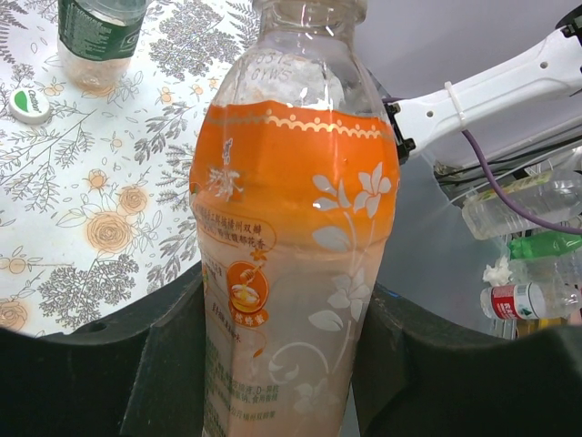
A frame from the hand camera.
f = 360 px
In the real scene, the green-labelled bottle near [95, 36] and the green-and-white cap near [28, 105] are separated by 9 centimeters, point to point.
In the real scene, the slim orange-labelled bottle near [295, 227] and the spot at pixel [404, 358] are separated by 4 centimeters, point to point.
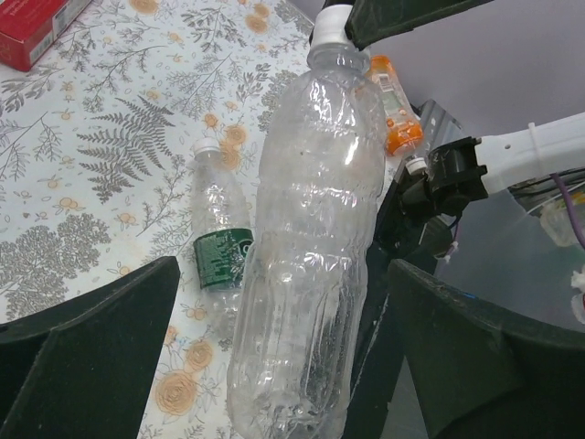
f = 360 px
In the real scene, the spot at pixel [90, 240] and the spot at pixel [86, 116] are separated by 15 centimeters, point to point.
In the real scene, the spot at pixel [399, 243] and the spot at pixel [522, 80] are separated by 40 centimeters, point to point.
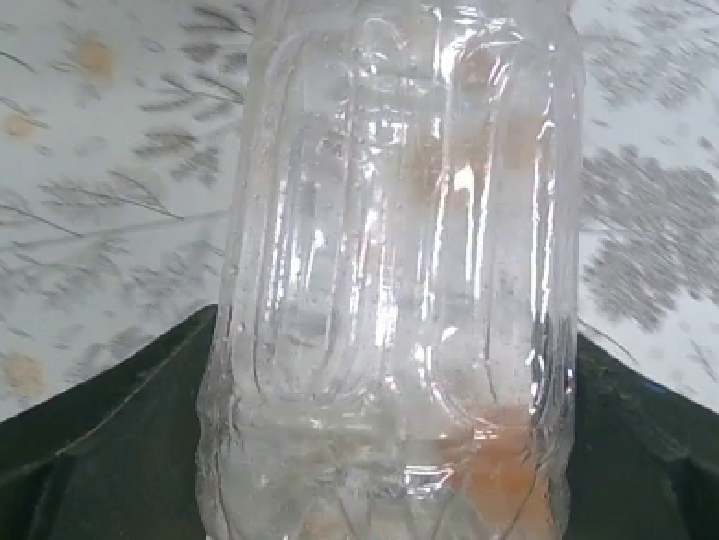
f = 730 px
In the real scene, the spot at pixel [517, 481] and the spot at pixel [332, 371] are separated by 3 centimeters, point to point.
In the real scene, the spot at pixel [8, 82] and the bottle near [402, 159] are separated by 24 centimeters, point to point.
